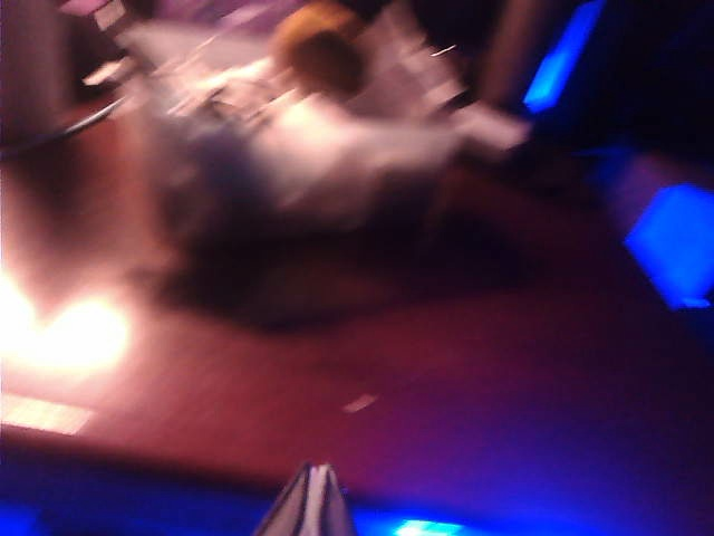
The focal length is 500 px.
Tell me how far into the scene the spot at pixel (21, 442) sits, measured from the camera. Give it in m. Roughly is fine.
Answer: 0.20 m
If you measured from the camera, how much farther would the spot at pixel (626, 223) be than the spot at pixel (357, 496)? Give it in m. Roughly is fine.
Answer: 0.40 m
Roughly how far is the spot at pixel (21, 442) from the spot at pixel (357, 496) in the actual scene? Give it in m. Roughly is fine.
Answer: 0.14 m
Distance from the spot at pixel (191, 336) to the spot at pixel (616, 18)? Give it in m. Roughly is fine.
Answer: 0.87 m
